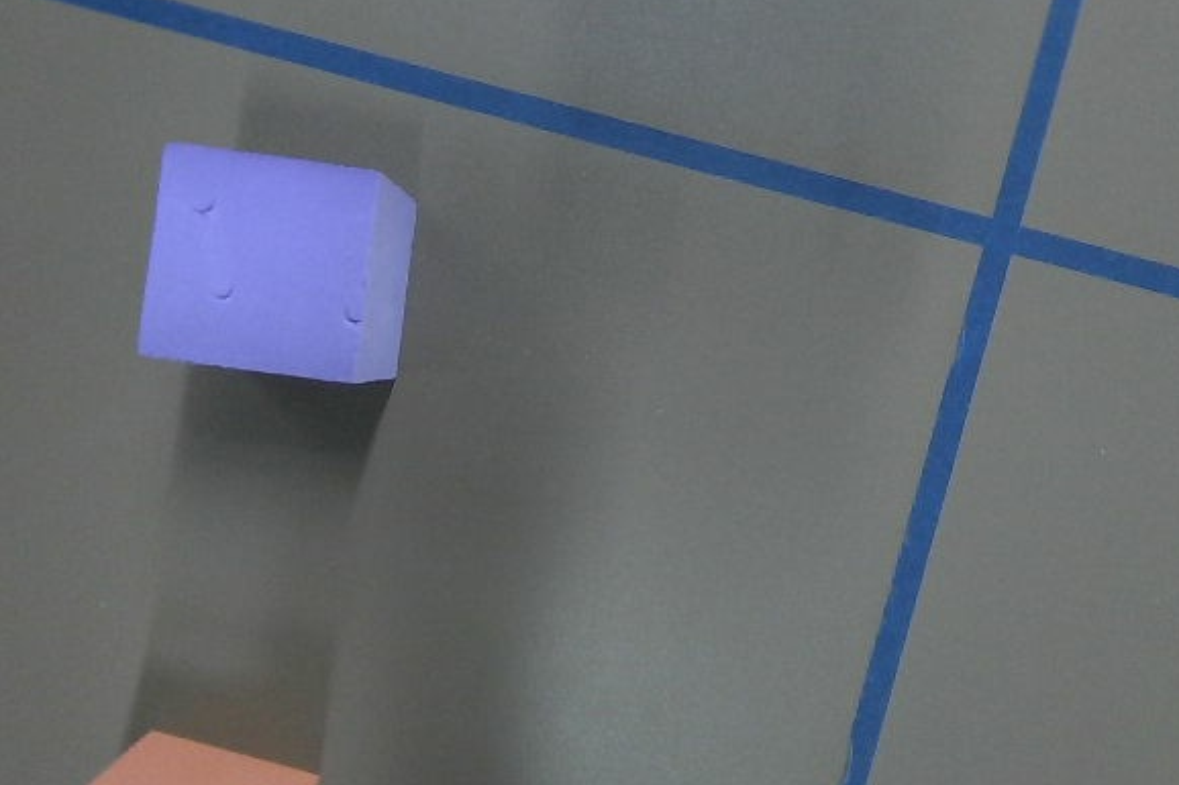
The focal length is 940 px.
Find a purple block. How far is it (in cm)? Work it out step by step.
Location: (280, 255)
Edges: (265, 372), (293, 160)
Size in pixels = √((293 − 265)² + (372 − 160)²) = 214 px
Actual size ≈ 6.0 cm
Distance from the camera = focal length × actual size / size in pixels = 940 × 6.0 / 214 = 26.4 cm
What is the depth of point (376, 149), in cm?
32.2
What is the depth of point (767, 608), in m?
0.327
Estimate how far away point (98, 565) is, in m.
0.324
